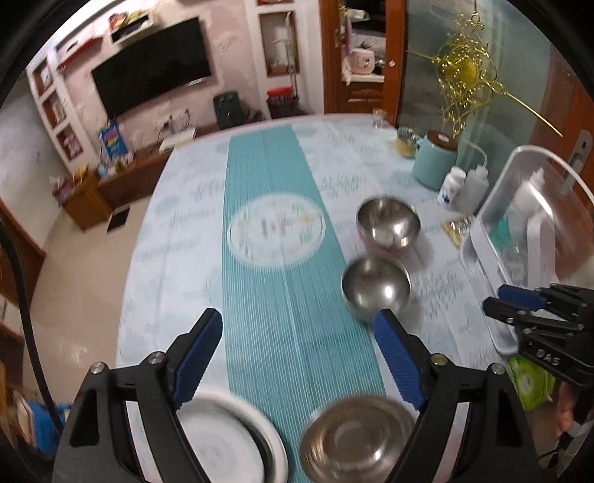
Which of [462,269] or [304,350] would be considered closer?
[304,350]

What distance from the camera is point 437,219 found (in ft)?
1.501

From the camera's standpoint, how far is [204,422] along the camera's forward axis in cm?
24.9

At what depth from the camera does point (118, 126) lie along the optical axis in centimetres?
147.4

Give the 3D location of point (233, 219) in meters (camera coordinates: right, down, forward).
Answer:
(-0.142, -0.074, 0.499)

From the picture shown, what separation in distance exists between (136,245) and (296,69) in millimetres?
1828

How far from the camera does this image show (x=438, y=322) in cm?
32.6

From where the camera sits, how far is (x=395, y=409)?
0.221 m

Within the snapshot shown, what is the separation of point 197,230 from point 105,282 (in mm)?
1546

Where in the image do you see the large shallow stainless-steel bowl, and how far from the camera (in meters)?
(356, 438), 0.227 meters

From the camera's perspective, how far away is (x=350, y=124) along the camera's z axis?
749mm

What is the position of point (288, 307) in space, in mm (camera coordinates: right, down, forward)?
(-13, 92, 373)

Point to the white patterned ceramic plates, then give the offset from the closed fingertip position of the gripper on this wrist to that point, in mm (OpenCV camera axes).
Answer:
(223, 442), offset (-106, 242, 102)

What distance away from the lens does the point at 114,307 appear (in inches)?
47.37

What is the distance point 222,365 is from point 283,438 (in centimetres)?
15.1

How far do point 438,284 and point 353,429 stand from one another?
0.293 meters

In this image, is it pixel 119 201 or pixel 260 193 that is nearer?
pixel 260 193

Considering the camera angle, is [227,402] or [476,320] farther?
[476,320]

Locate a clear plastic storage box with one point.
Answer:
[535,238]

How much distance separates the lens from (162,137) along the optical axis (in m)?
1.733
